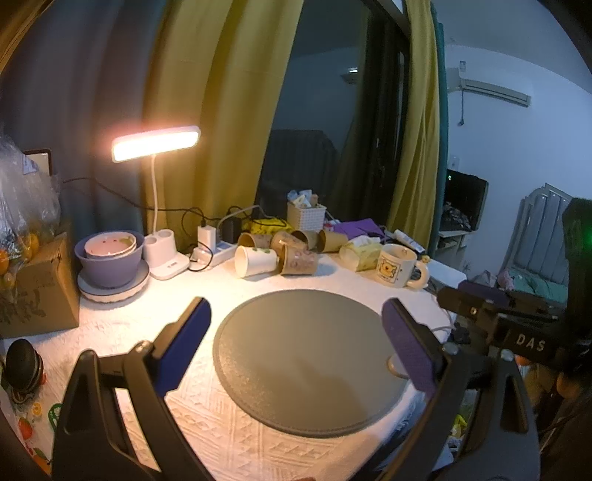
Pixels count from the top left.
[request] Quick one: the spot at pixel 414,133 or the spot at pixel 228,114, which is farther out from the camera?
[reply] The spot at pixel 414,133.
[request] Quick one: the spot at pixel 176,366 or the white cup at 255,261, which is farther out from the camera?
[reply] The white cup at 255,261.
[request] Quick one: the spot at pixel 345,72 or the spot at pixel 151,210, which is farther out from the camera?
[reply] The spot at pixel 345,72.
